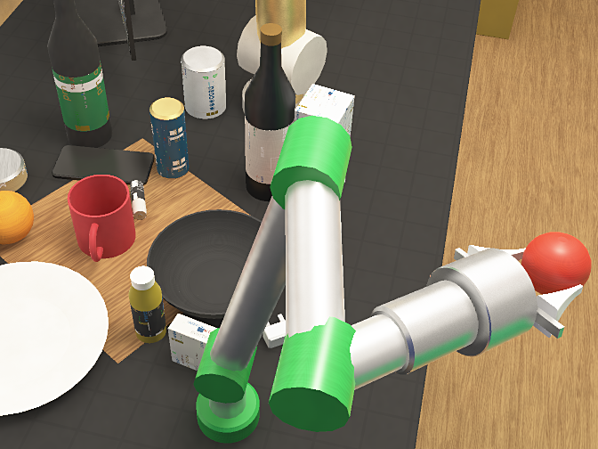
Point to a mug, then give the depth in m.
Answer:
[102, 229], 1.190 m

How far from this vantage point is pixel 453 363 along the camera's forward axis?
2.157m

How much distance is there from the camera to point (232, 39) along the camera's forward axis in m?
1.635

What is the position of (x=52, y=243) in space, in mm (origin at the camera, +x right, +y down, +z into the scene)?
(-375, 29, 1252)

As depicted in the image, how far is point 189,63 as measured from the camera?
1393 mm

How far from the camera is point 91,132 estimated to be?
1.375 m

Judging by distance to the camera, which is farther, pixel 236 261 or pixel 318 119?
pixel 236 261

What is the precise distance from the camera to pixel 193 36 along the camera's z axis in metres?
1.636

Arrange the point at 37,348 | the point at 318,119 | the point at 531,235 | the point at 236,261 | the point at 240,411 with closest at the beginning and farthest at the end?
the point at 318,119 < the point at 240,411 < the point at 37,348 < the point at 236,261 < the point at 531,235

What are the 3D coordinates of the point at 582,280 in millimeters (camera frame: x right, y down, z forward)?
(253, 50, 728)

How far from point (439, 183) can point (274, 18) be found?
383 millimetres

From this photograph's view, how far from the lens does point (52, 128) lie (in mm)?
1432

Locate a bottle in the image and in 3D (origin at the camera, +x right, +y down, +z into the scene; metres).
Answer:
(267, 114), at (-0.046, -0.160, 1.199)

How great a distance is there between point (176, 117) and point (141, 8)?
0.516 meters

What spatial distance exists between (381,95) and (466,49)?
0.242m

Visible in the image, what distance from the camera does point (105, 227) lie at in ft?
3.899

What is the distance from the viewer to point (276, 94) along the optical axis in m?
1.187

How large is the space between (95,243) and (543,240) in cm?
66.6

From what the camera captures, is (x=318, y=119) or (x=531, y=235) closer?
(x=318, y=119)
